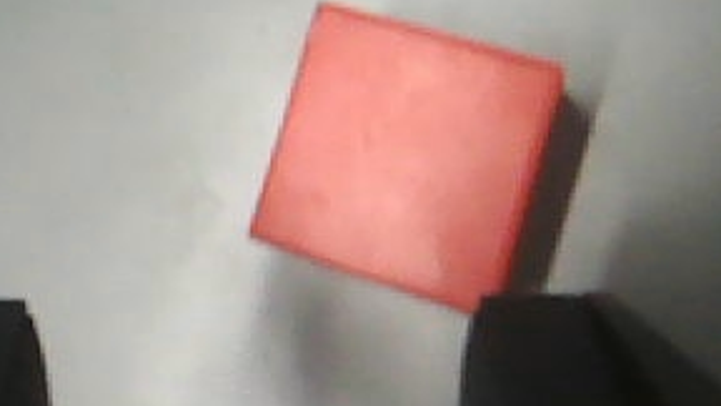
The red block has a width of 0.034 m.
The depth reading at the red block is 0.166 m.
